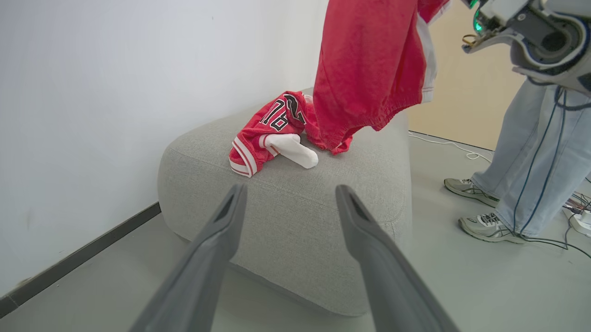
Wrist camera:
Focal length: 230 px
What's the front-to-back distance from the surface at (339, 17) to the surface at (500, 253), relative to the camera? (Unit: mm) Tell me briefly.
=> That's about 562 millimetres.
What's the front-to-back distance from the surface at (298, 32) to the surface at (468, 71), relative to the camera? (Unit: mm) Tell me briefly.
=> That's about 359 millimetres.
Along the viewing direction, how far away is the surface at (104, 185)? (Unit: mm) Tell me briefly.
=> Around 589 millimetres.
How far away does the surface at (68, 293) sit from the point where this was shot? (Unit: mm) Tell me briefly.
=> The surface at (68, 293) sits about 521 millimetres away.
